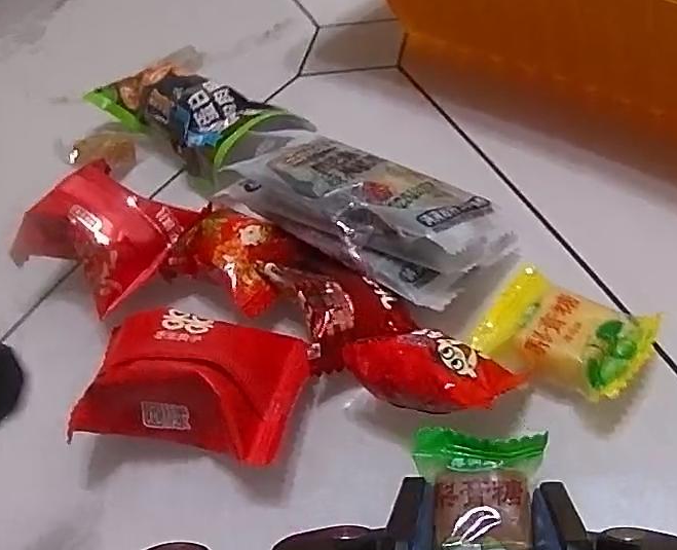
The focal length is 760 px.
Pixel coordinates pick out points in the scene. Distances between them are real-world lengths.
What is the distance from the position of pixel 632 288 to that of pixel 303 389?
10.0 cm

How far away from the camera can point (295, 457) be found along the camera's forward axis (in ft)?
0.66

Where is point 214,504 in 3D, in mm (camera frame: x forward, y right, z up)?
(196, -34, -60)

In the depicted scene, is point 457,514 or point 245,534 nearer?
point 457,514

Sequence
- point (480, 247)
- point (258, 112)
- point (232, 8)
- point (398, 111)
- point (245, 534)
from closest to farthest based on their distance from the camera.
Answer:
1. point (245, 534)
2. point (480, 247)
3. point (258, 112)
4. point (398, 111)
5. point (232, 8)

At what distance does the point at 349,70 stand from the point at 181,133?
0.270 ft

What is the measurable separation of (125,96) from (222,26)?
95mm

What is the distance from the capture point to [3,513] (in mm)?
210

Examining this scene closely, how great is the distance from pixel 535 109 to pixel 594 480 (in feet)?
0.52

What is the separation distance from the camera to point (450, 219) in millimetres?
212

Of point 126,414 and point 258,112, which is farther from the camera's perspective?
point 258,112

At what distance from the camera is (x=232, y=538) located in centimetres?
18.8

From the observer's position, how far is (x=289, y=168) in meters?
0.23

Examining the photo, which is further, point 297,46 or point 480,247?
point 297,46

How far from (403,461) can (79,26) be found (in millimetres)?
378

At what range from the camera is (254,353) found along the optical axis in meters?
0.20

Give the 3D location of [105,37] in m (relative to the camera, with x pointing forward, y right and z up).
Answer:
(0.427, -0.142, 0.139)

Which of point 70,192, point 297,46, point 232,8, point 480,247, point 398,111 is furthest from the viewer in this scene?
point 232,8

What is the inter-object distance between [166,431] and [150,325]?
29mm

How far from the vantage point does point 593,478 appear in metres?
0.17

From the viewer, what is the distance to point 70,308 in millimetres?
265

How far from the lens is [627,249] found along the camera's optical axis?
0.22 m

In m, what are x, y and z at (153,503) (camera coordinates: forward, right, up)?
(0.201, -0.052, -0.061)
